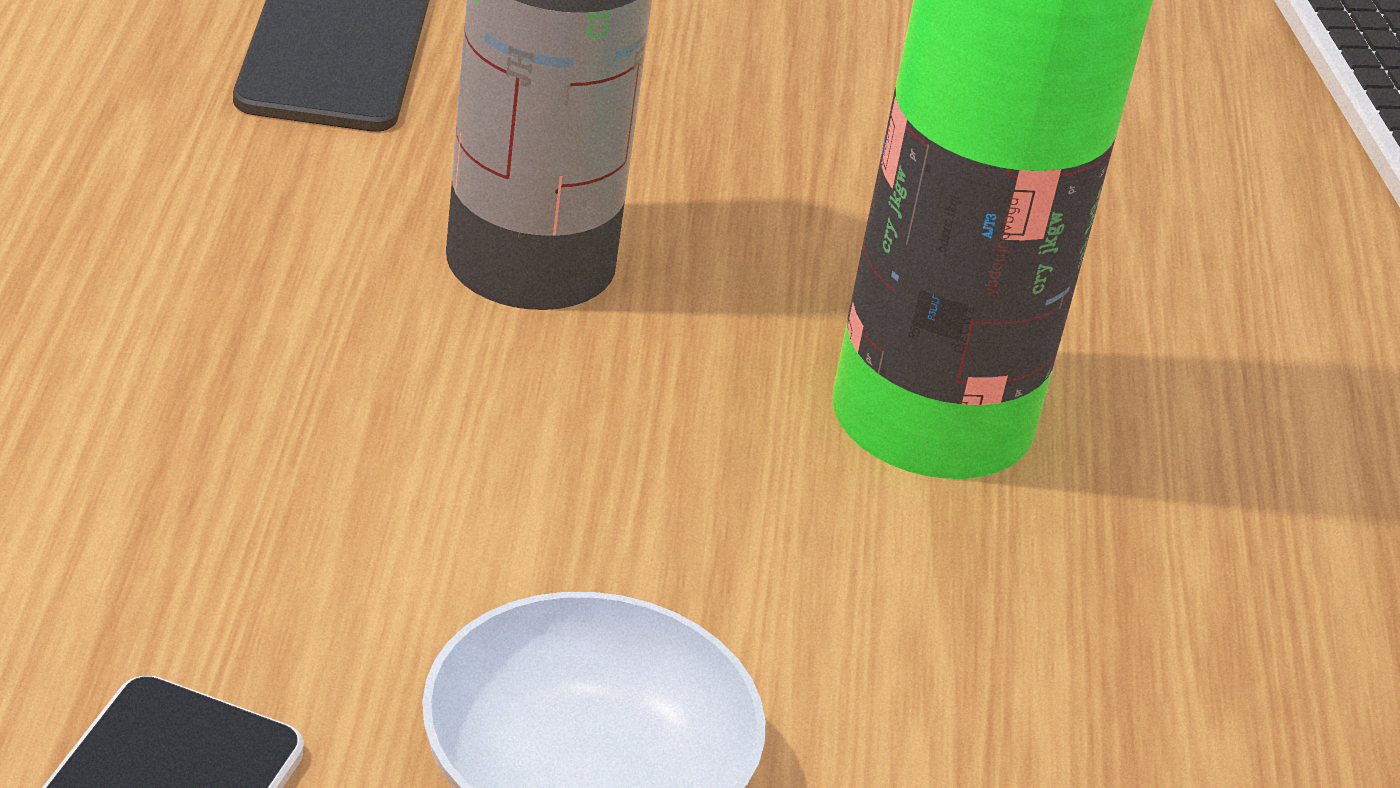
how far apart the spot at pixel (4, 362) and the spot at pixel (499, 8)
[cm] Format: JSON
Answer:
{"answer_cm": 24.8}
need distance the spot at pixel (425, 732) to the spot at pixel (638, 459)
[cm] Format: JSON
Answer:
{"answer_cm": 17.8}
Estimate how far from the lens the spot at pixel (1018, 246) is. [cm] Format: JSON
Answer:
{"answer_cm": 101.6}
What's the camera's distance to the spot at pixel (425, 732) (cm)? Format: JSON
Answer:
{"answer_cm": 94.3}
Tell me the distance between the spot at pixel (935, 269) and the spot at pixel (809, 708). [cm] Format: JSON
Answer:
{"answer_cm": 18.1}
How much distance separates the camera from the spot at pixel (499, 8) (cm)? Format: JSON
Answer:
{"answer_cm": 105.8}
